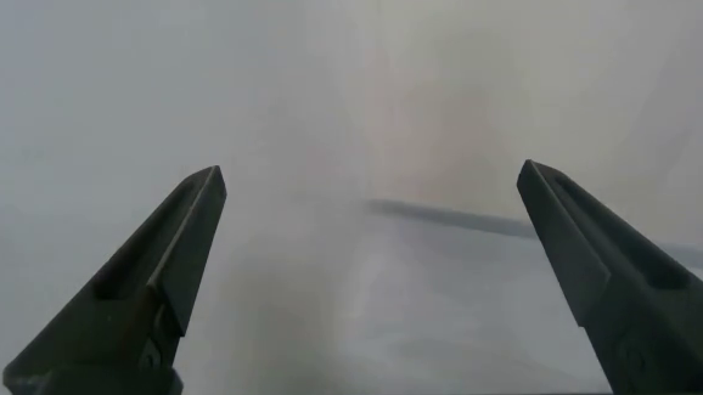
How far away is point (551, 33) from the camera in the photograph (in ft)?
1.55

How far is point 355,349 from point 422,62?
1.583 ft

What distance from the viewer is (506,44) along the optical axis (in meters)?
0.50

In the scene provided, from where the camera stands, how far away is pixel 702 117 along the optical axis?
1.655 ft

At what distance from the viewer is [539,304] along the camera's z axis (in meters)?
0.72

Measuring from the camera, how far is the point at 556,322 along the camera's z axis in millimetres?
693

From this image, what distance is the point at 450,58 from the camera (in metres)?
0.53

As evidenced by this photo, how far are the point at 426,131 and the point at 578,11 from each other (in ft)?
0.81

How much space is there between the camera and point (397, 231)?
0.85 metres

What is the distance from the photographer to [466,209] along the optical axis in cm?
72.4

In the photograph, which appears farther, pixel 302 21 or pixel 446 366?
pixel 446 366

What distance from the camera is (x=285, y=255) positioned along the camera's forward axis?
546mm

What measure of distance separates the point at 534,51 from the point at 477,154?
0.18m

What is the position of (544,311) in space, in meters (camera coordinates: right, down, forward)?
(0.339, 0.202, 0.709)

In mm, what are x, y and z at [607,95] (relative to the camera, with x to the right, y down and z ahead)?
(327, -131, 513)

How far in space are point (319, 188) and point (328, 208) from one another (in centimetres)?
4.3

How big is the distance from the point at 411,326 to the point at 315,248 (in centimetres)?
24.4

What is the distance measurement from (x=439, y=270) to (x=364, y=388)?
26.1 centimetres

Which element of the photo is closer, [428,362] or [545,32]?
[545,32]

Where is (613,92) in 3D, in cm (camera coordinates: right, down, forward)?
(33.2, -13.3, 50.9)

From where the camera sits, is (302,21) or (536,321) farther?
(536,321)
